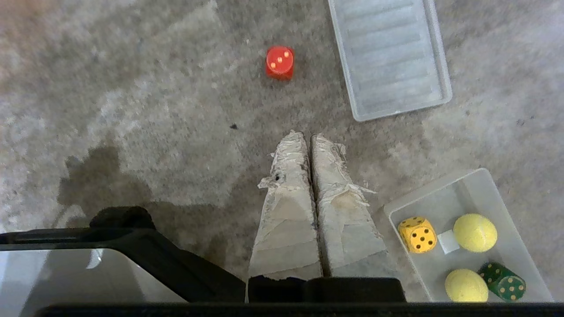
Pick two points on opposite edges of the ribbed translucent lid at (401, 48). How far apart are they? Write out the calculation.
Physical size ≈ 18.2 cm
Opposite edges: (341, 61), (441, 40)
Size in pixels = sqrt((441 - 341)^2 + (61 - 40)^2) = 102 px
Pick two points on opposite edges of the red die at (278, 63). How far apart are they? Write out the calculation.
Physical size ≈ 4.8 cm
Opposite edges: (265, 63), (293, 63)
Size in pixels = 293 - 265 = 28 px
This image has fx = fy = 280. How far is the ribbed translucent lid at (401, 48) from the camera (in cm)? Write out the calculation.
Depth = focal length * physical size / size in pixels = 280 * 18.2 / 102 = 50.0 cm
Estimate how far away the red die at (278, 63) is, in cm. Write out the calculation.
Depth = focal length * physical size / size in pixels = 280 * 4.8 / 28 = 48.0 cm
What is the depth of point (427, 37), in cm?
51.7
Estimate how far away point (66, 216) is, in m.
0.588
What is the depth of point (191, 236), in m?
0.571
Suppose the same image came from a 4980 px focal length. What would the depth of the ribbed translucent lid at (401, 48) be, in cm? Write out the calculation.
Depth = focal length * physical size / size in pixels = 4980 * 18.2 / 102 = 888.6 cm
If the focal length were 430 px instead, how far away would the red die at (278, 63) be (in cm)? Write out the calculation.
Depth = focal length * physical size / size in pixels = 430 * 4.8 / 28 = 73.7 cm
